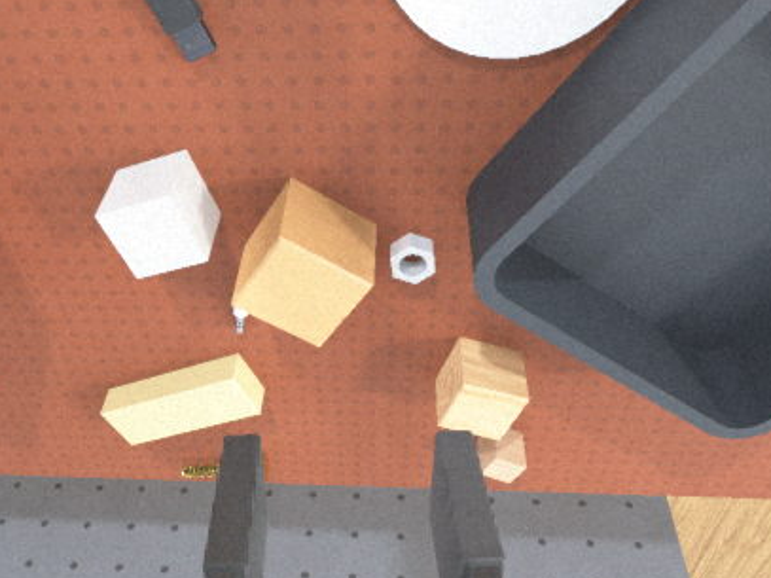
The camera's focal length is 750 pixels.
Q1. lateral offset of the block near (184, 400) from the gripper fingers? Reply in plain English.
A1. To line the gripper up with the block near (184, 400), it needs to move 3.2 in left.

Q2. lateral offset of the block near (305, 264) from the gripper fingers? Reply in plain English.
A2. To line the gripper up with the block near (305, 264), it needs to move 0.5 in left.

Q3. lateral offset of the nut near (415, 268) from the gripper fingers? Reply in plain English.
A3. To line the gripper up with the nut near (415, 268), it needs to move 1.5 in right.

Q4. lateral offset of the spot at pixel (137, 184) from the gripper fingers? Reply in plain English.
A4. To line the gripper up with the spot at pixel (137, 184), it needs to move 3.2 in left.

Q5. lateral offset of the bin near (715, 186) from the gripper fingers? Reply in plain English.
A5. To line the gripper up with the bin near (715, 186), it needs to move 6.2 in right.

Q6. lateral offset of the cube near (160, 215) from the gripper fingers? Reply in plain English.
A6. To line the gripper up with the cube near (160, 215), it needs to move 2.8 in left.

